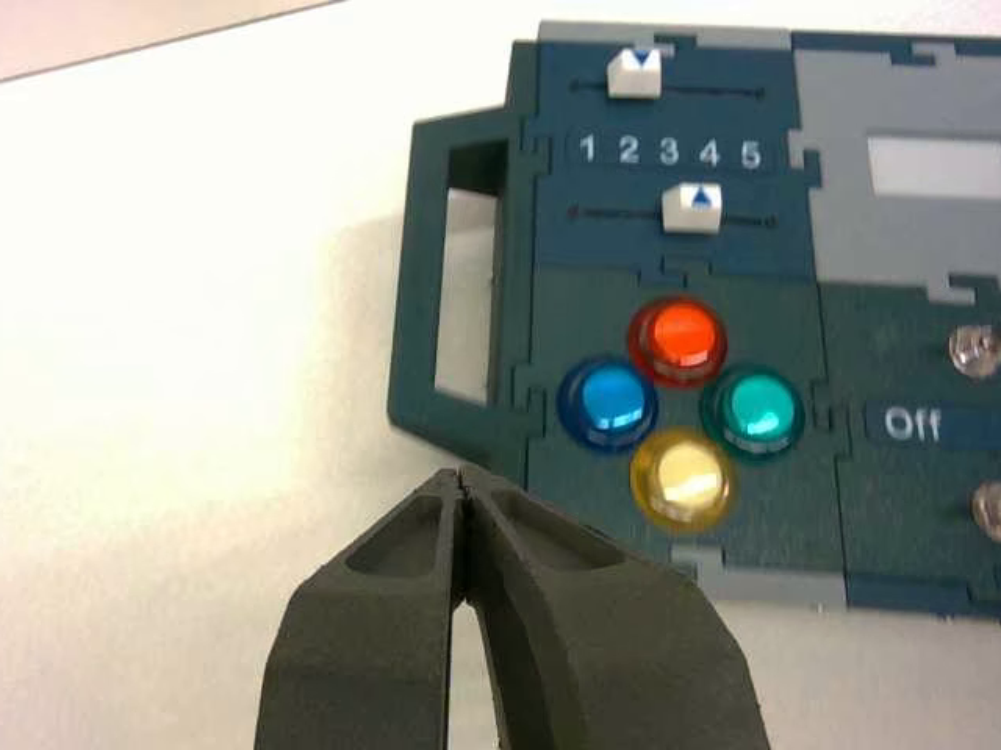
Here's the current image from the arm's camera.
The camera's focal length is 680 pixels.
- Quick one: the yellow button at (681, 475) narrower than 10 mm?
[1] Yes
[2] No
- [2] No
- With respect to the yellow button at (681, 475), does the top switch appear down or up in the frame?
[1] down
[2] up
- [2] up
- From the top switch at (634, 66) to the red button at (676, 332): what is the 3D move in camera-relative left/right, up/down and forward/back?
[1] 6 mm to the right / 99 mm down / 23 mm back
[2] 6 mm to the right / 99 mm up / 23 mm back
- [1] 6 mm to the right / 99 mm down / 23 mm back
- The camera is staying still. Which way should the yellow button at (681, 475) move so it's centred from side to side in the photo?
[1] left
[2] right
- [1] left
